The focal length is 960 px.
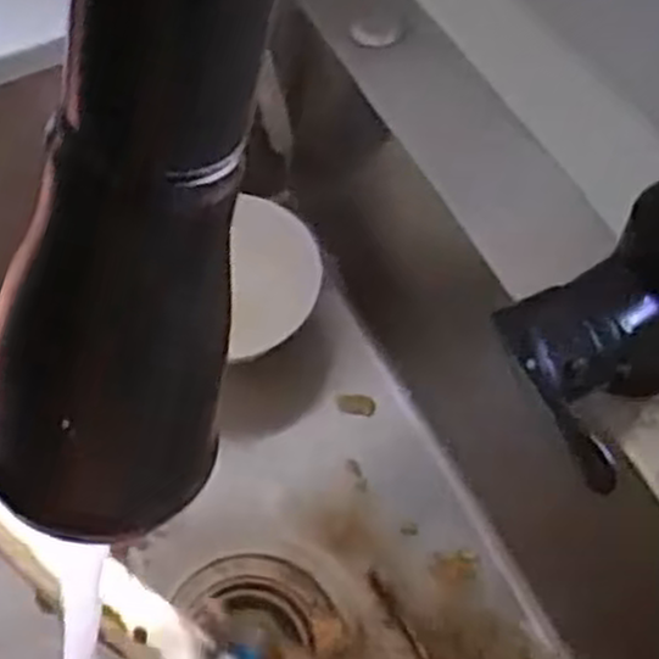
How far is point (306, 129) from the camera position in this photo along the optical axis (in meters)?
0.625

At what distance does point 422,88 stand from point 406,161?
0.055 metres

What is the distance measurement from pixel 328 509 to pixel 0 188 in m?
0.289

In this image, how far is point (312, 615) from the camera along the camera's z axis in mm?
581

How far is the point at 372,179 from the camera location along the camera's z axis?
62.3cm

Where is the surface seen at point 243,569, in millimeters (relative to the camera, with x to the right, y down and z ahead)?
(-55, 149, 607)

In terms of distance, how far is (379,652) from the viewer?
1.846ft

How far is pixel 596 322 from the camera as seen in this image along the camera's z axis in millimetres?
371

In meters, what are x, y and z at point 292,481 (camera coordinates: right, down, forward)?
(-0.026, 0.101, 0.649)

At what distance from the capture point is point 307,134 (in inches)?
24.82

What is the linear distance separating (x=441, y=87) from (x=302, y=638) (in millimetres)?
332

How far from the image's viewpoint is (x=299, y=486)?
642 millimetres

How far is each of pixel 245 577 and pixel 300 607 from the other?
0.040 metres

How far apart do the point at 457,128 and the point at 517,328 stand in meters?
0.209

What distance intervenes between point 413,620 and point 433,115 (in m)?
0.294

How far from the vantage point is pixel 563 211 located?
0.570 metres

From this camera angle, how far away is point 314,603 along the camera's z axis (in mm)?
586

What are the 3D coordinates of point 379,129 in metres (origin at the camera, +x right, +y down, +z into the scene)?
(0.030, -0.121, 0.575)
